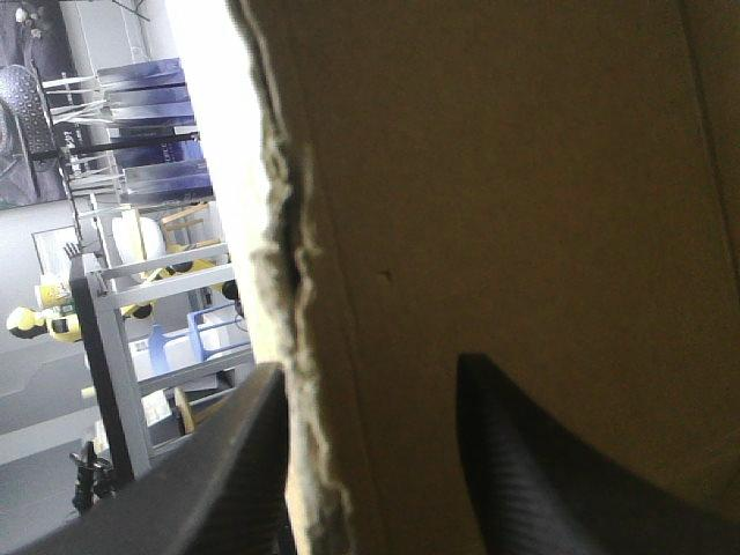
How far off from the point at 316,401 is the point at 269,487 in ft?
0.072

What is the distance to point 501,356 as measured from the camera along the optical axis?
0.142m

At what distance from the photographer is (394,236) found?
0.130m

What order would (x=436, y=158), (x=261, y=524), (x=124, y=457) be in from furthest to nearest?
1. (x=124, y=457)
2. (x=436, y=158)
3. (x=261, y=524)

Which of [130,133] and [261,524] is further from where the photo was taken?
[130,133]

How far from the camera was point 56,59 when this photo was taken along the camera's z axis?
4973mm

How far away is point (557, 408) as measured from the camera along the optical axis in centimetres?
15.0

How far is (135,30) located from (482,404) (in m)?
5.960

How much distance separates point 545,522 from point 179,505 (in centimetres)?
4.3

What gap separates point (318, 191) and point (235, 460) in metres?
0.059

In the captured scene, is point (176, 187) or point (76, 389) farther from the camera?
point (76, 389)

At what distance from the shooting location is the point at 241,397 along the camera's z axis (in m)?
0.099

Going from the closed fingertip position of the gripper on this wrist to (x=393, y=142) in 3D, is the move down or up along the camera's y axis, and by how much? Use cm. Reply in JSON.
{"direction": "up", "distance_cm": 5.6}

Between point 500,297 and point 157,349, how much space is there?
5.019m

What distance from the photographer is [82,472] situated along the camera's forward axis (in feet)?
8.581

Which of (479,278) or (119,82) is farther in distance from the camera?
(119,82)

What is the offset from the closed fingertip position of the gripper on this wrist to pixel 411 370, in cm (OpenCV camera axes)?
(0.9, -0.4, 1.1)

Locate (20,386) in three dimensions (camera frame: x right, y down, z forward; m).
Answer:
(-2.332, 0.931, 3.908)

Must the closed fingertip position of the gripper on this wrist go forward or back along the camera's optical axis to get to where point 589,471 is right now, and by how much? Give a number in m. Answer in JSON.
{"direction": "back", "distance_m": 0.045}

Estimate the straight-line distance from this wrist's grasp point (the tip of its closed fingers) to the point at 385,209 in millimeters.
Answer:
41

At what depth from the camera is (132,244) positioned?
4185 mm

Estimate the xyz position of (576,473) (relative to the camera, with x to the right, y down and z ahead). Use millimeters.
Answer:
(27, 29, 74)

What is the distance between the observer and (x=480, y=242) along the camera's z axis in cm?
14.0

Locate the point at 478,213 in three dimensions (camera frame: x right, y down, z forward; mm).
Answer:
(28, -9, 140)

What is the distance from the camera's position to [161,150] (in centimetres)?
263.6

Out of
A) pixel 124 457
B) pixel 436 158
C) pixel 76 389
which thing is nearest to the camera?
pixel 436 158
